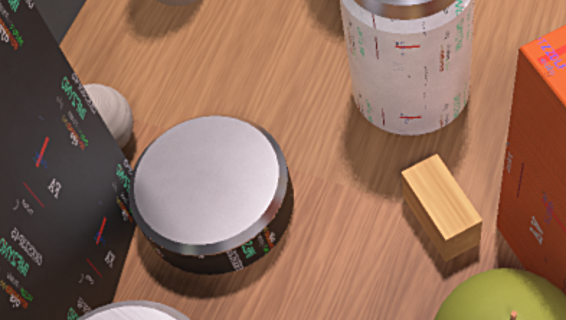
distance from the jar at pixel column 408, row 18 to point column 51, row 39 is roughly 16.1 centimetres
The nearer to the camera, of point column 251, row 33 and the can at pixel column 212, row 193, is the can at pixel column 212, row 193.
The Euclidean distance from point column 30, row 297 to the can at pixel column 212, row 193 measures 11.1 centimetres.
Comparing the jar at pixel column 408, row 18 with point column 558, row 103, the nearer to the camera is point column 558, row 103.
